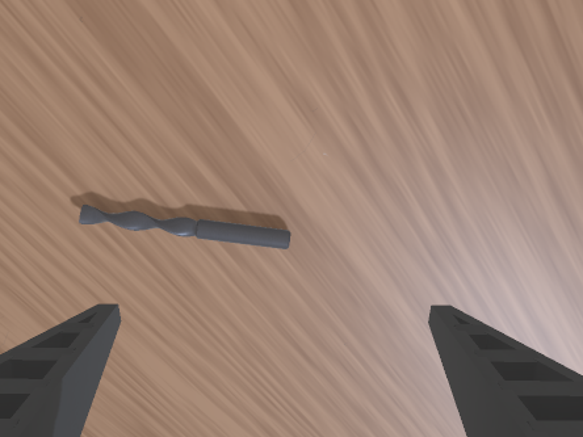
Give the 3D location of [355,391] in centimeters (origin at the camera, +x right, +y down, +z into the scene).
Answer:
(3.2, 8.8, 24.0)

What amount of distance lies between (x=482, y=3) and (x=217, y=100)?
0.318 feet

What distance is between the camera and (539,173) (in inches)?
7.26

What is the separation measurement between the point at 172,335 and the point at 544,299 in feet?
0.564

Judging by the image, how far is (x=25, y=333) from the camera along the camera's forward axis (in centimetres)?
22.3

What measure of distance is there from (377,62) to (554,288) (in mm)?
130

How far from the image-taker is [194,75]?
0.166 m

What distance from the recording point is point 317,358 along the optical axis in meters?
0.230

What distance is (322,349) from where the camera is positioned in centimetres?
22.7

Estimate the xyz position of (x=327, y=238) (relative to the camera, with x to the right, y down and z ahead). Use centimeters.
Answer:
(1.5, 0.8, 19.8)

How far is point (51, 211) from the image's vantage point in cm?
19.2

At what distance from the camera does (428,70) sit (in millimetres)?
166

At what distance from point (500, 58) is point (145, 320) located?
0.185 m

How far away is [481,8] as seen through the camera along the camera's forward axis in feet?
0.513

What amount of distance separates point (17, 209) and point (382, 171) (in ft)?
0.497

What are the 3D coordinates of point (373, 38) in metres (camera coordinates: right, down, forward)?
(0.028, -0.062, 0.161)

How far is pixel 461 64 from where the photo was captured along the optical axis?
16.5 centimetres

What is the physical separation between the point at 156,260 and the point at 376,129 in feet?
0.356
